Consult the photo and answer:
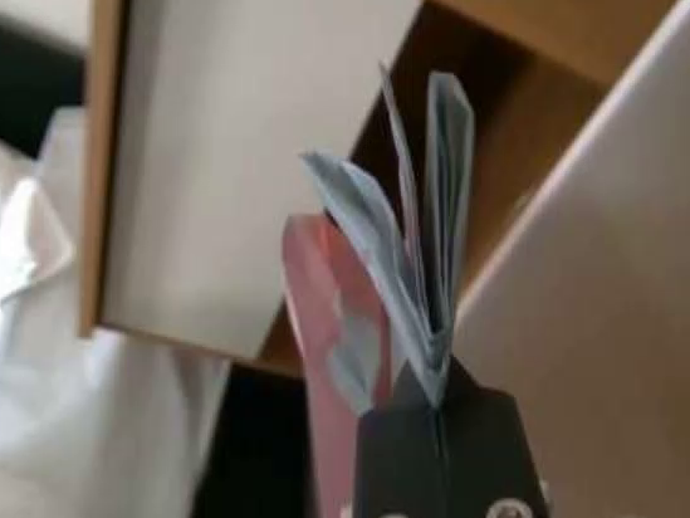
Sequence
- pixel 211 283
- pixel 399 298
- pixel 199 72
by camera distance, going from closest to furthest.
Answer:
pixel 399 298, pixel 199 72, pixel 211 283

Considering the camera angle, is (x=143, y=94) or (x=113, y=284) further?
(x=113, y=284)

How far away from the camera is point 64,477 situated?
0.571 meters

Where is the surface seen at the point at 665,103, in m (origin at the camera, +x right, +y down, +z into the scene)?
(0.091, -0.033, 0.168)

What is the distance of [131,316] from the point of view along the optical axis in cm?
55.7

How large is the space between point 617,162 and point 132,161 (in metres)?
0.326

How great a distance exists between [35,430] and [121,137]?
296 mm

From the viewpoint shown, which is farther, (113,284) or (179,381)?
(179,381)

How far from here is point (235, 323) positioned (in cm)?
56.6

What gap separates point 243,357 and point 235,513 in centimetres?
12.2

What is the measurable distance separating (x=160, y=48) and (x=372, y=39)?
0.394 feet

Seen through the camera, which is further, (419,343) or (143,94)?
(143,94)

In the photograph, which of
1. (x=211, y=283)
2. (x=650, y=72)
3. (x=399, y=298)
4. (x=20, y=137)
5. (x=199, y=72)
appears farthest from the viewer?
(x=20, y=137)

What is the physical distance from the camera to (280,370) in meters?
0.618

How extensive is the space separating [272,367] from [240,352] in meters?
0.033

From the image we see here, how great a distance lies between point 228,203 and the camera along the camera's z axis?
0.451 m

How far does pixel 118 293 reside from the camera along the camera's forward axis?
0.531 metres

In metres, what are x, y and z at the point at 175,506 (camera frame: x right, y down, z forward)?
(-0.162, 0.178, 0.592)

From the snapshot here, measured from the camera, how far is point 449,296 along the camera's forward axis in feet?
0.414

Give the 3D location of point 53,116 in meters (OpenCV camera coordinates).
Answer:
(-0.357, -0.131, 0.784)

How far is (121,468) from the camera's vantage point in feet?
1.931

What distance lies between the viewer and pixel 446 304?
0.126 m

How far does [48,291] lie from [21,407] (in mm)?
97
